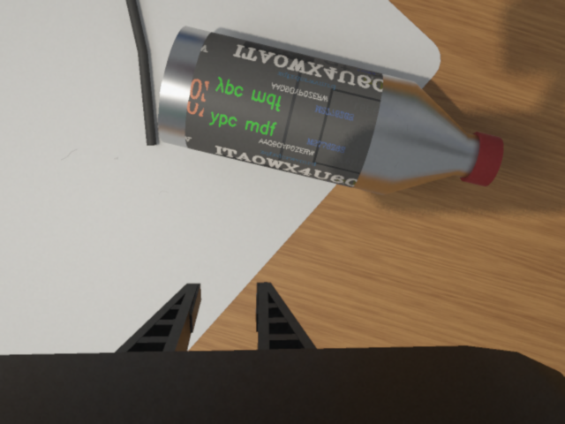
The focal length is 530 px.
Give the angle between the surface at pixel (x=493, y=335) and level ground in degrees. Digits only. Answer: 0
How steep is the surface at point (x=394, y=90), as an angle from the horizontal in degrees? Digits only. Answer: 44
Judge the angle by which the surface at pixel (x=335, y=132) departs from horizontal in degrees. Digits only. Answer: 10
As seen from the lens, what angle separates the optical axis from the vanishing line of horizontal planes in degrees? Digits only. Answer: 83
